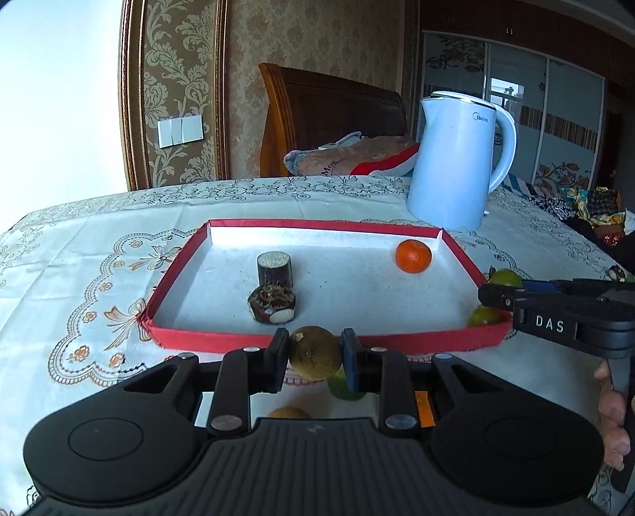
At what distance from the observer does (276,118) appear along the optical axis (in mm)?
1147

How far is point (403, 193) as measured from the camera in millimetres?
613

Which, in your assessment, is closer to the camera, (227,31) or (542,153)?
(227,31)

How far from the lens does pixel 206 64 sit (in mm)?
816

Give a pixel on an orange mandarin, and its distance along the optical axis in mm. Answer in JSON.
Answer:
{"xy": [413, 256], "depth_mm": 329}

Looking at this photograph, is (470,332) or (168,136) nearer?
(470,332)

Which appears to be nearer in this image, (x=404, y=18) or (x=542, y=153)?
(x=404, y=18)

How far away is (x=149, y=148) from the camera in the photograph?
778 millimetres

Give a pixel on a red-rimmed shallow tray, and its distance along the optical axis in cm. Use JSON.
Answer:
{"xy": [222, 339], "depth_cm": 21.0}

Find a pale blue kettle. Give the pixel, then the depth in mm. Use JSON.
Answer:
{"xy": [457, 159], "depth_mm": 427}

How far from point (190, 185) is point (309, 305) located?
0.46 metres

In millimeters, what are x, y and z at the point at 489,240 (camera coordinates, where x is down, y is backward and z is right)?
(-41, -446, 301)

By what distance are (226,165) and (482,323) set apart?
106.9 centimetres

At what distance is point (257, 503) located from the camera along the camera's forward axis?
37 mm

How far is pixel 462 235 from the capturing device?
1.503 feet

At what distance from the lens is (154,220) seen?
44.6 cm

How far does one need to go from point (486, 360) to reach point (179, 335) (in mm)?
264

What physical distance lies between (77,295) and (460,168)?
1.904 ft

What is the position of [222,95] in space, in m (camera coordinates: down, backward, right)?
(-0.620, -0.930, -0.336)

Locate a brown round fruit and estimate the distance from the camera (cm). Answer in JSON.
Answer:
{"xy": [316, 353], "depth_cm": 13.5}

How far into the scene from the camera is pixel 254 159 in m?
1.26
